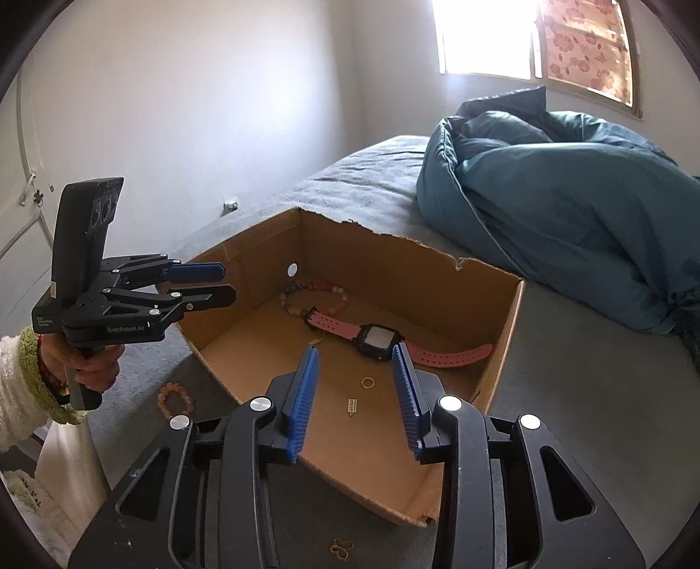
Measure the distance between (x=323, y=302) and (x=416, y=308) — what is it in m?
0.125

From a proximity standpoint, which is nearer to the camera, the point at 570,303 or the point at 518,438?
the point at 518,438

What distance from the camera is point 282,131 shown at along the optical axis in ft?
4.621

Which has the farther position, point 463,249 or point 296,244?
point 463,249

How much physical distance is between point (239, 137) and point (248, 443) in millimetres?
1590

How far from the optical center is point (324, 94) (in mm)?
1502

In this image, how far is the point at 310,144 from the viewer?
160.8 cm

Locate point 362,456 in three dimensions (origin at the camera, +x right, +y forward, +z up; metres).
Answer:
(0.004, 0.208, -0.146)

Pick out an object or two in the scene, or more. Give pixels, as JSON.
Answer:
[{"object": "pink bead bracelet", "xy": [175, 399]}, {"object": "small gold ring", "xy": [367, 381]}]

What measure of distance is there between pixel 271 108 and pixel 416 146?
95.4 cm

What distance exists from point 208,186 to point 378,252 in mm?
1315

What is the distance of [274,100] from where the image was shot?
1.266m

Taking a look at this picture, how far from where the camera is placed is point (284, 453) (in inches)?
2.52

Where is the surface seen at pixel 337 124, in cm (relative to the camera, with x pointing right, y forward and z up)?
(-14.7, 170.0, 120.5)

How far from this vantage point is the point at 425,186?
52.8 cm

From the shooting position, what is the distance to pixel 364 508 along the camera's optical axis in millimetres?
169

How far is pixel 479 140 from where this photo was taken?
0.514 m

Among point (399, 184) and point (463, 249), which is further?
point (399, 184)
